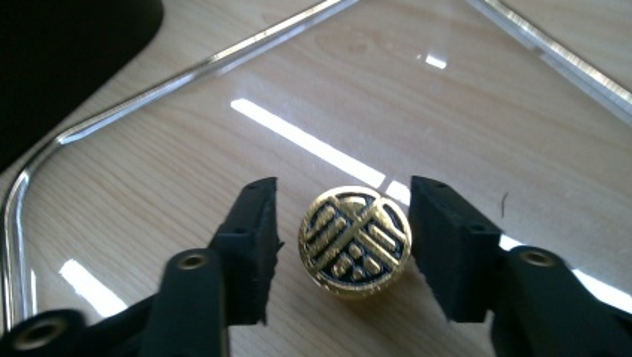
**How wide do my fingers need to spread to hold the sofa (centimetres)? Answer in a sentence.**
I can't find the sofa in this picture.

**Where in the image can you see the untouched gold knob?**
[355, 241]

